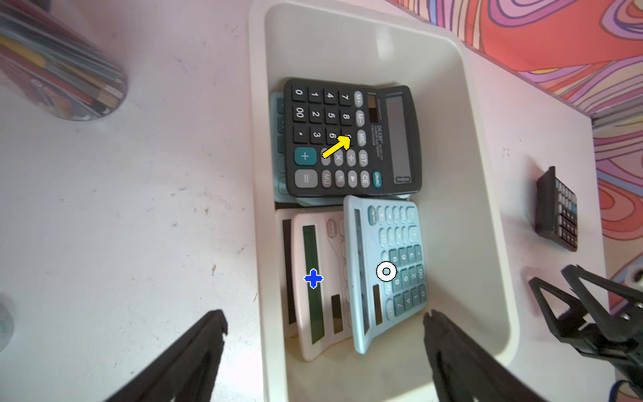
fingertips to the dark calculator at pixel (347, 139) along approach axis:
0.178 m
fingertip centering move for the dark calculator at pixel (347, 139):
0.027 m right and 0.031 m up
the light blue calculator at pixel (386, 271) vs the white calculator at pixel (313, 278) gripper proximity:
The white calculator
